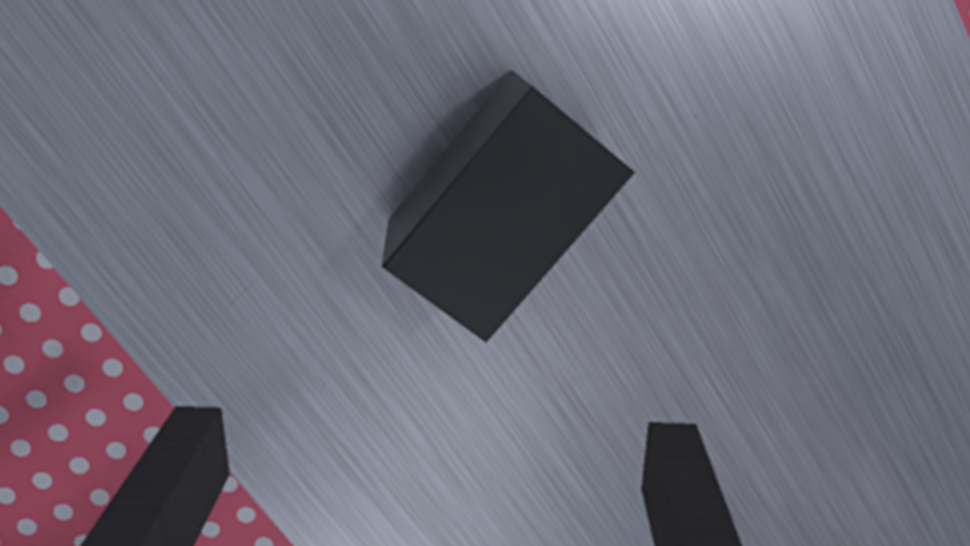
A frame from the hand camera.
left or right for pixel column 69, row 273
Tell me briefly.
Hmm, left.
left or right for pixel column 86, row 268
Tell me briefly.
Hmm, left.
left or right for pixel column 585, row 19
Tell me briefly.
Hmm, right.
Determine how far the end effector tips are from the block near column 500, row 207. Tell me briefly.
My estimate: 0.108 m.
